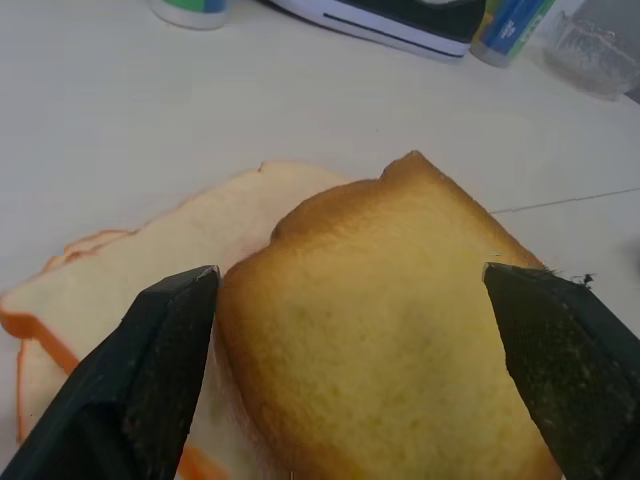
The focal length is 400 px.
Query: Less than 6 inches between the lens and the point at (375,17)?
Result: Nope.
Query: Less than 20 inches between the lens and the point at (221,14)?
Result: Yep.
Query: Less than 2.4 inches between the lens and the point at (360,281)?
Result: Nope.
Query: Less than 8 inches between the lens and the point at (192,316)?
Result: Yep.
Query: Less than 40 inches between the lens and the point at (463,66)?
Result: Yep.
